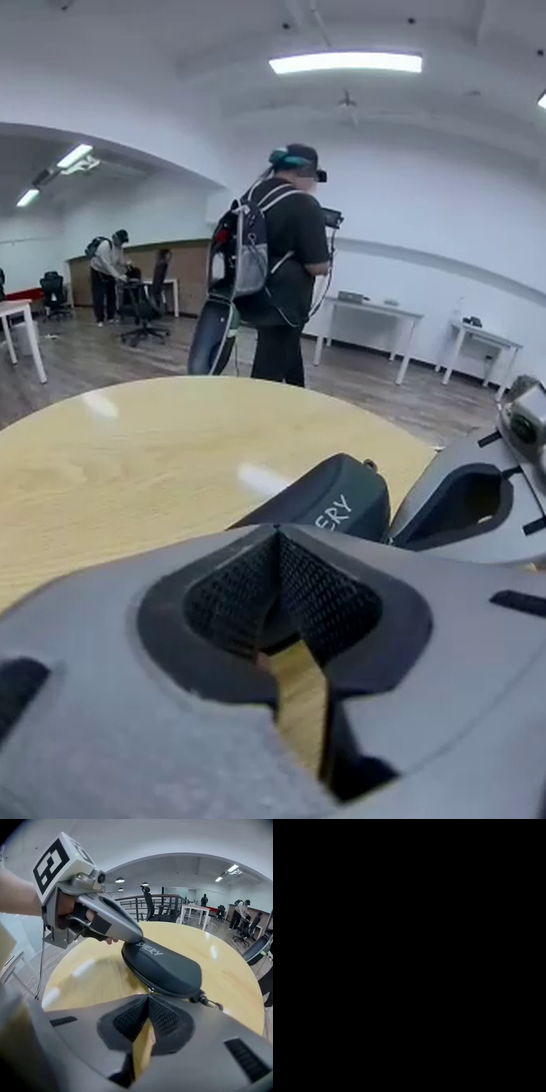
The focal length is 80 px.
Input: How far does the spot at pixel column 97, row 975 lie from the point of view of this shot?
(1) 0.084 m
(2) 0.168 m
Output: 2
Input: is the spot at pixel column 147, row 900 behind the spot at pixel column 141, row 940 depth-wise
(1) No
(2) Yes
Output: 2
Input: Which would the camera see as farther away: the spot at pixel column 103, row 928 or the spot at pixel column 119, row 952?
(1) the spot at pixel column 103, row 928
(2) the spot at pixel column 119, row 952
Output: 2
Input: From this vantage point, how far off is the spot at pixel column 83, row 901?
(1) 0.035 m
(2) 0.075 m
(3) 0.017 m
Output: 2
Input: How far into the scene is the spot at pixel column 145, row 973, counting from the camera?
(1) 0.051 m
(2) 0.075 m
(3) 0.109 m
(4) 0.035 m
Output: 3
